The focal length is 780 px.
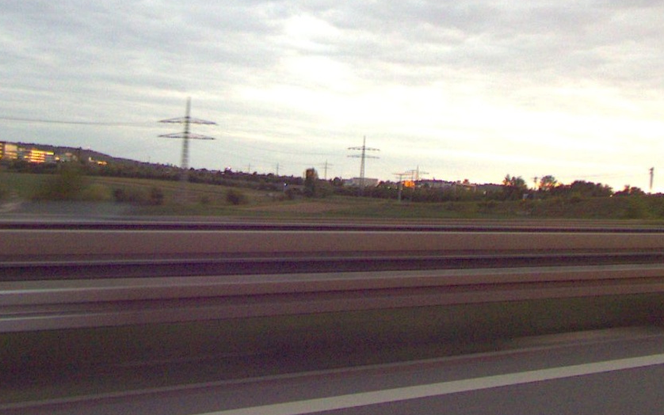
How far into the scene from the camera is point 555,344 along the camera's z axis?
8605 mm

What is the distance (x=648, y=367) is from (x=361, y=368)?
9.76 ft

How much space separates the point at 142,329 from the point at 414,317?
407 centimetres

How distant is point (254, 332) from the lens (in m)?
7.59

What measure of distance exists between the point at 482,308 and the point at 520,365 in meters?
1.49

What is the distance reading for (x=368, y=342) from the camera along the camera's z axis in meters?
7.89

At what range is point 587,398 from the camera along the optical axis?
658 centimetres

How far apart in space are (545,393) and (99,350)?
3.74 meters

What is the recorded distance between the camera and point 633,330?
10.0m

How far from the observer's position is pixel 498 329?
904cm

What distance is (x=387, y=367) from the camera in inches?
282

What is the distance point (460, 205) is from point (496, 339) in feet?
196

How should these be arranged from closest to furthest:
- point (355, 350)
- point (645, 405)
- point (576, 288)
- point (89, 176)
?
point (645, 405)
point (355, 350)
point (576, 288)
point (89, 176)

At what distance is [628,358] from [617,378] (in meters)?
1.15

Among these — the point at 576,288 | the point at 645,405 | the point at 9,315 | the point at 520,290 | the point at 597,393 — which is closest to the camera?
the point at 9,315

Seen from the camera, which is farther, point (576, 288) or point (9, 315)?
point (576, 288)

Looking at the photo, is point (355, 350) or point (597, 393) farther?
point (355, 350)

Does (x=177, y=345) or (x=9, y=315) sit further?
(x=177, y=345)

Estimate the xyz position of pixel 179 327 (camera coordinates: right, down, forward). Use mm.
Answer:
(-1234, 931, 6190)

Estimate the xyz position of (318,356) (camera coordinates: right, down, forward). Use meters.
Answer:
(-0.14, 1.34, 7.32)

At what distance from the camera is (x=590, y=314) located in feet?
35.7

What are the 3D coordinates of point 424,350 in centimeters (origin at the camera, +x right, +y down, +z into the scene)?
(89, 137, 790)

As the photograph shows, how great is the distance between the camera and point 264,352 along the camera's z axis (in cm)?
722
